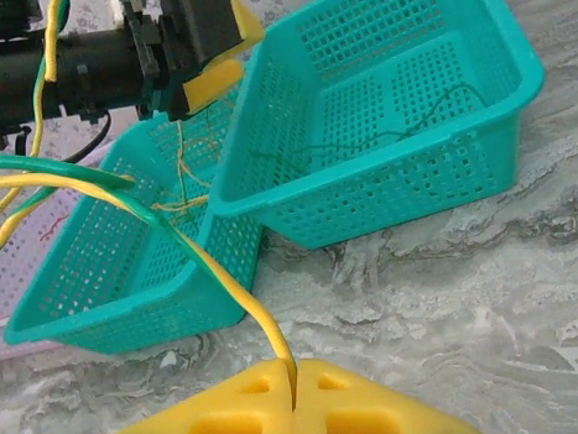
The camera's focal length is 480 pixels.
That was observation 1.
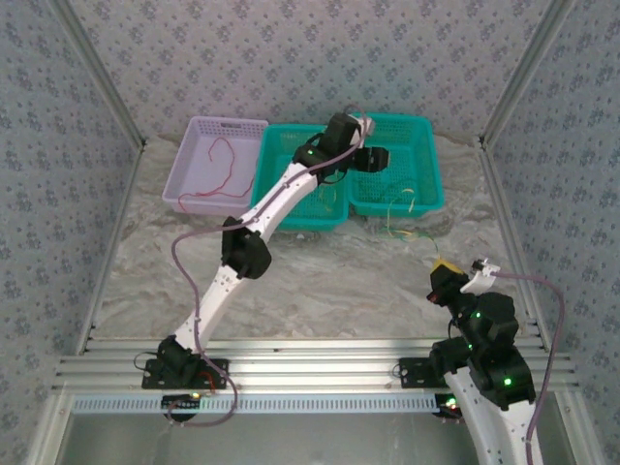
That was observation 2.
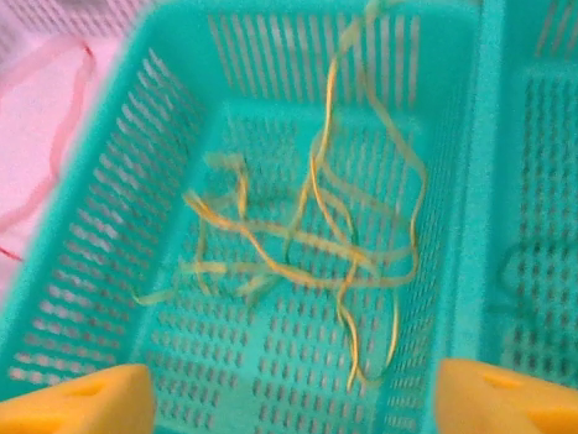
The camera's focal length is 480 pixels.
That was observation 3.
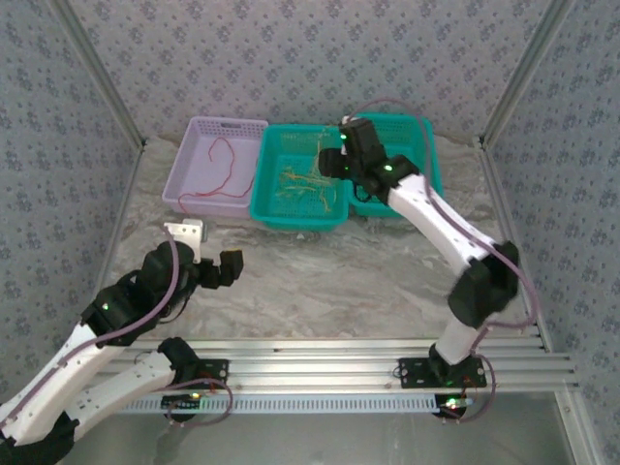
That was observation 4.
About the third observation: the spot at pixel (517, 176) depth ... 35.4 centimetres.
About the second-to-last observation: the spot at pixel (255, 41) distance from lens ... 37.9 centimetres.
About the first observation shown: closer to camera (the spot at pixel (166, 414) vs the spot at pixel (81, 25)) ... The spot at pixel (166, 414).
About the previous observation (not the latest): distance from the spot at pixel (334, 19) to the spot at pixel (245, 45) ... 8.1 centimetres.
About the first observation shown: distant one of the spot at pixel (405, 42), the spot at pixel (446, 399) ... The spot at pixel (405, 42).
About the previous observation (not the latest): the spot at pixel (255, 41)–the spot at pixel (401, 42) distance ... 11.4 centimetres.
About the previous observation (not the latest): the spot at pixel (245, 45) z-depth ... 38.6 centimetres.
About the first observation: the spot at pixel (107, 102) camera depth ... 34.3 centimetres.
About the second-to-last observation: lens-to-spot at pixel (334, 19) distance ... 34.1 centimetres.
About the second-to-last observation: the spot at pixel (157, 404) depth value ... 35.3 centimetres.
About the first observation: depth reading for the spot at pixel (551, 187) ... 36.3 centimetres.
